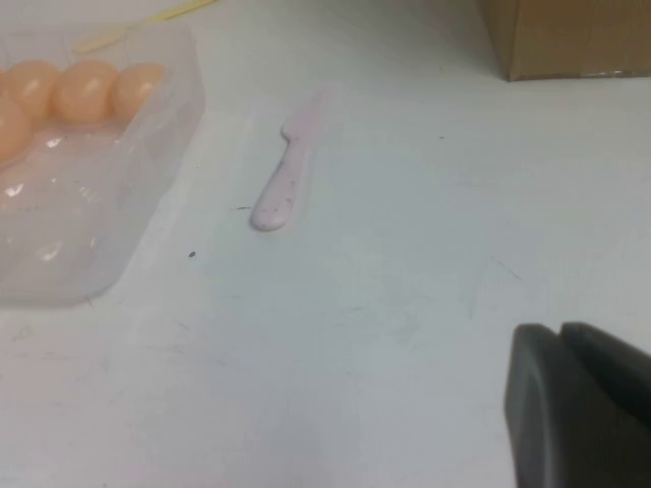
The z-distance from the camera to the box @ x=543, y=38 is 418 mm.
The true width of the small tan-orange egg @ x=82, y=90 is 36 mm.
